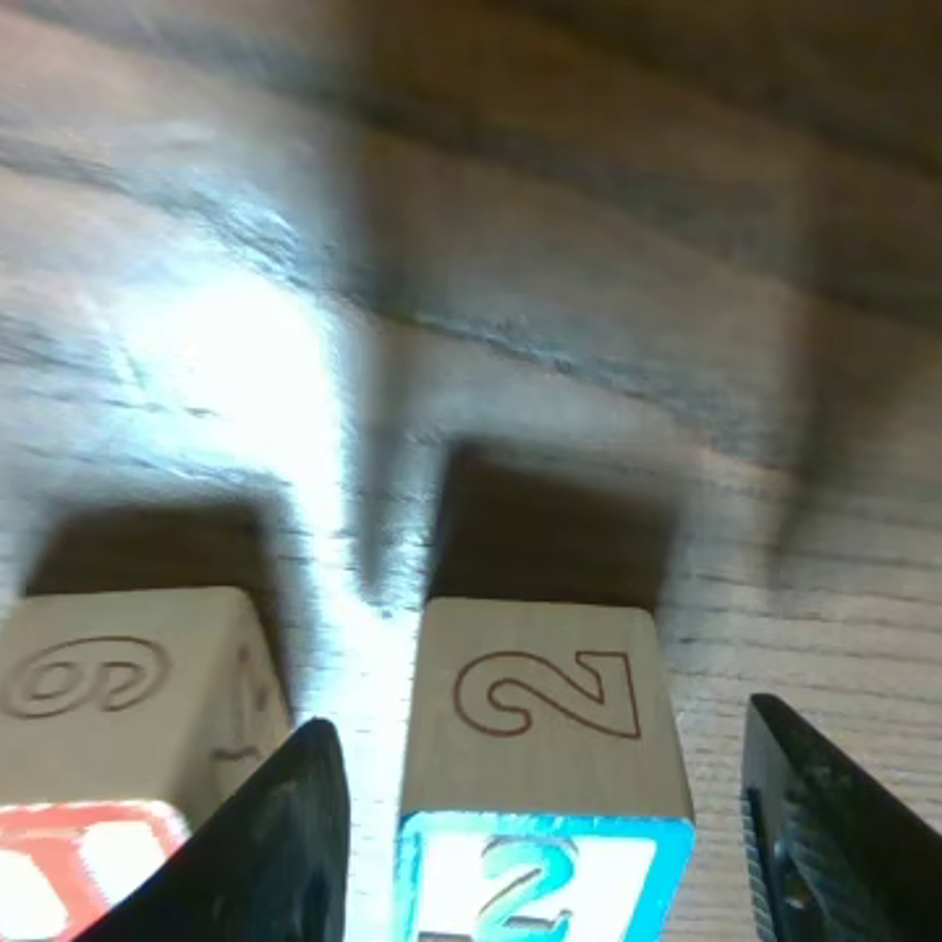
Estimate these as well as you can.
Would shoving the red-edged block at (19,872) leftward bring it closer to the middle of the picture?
No.

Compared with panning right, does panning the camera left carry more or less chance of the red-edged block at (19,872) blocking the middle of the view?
More.

